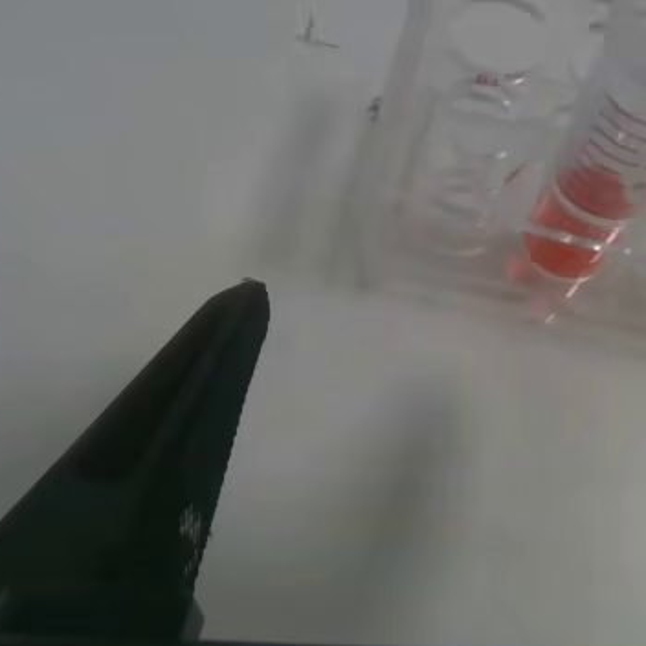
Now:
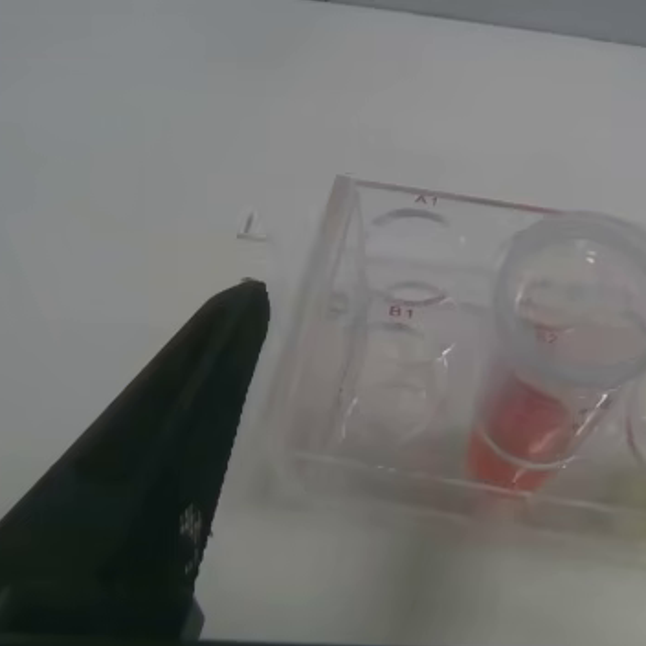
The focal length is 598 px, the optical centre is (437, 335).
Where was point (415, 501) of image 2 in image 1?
[467, 289]
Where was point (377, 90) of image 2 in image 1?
out of view
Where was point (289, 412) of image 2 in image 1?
[352, 204]
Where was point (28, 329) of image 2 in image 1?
[101, 111]
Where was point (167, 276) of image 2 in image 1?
[234, 72]
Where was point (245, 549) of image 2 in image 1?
[313, 318]
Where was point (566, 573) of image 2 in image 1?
[597, 358]
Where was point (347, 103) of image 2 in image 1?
out of view
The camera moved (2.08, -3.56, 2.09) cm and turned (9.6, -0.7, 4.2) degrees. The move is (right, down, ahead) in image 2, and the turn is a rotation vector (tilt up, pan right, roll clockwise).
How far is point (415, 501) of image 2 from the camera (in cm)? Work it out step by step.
Same point in image 1: (467, 289)
Lens distortion: small
With the camera's turn undone = (467, 289) rotated by (-9.6, 0.7, -4.2) degrees = (475, 387)
Shift in y = 387 - 501 = -114 px
Pixels from centre = 387 - 335 = 52 px
Depth = (focal length · move down - pixels from centre · move ahead) / shift = (598 · (-3.56) - 52 · 2.09) / (-114) = (-2128.88 - 108.68) / (-114) = -2237.56 / (-114) = 19.6 cm
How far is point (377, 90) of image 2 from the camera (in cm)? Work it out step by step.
Same point in image 1: out of view, so can't triangulate
Depth ≈ 28.8 cm
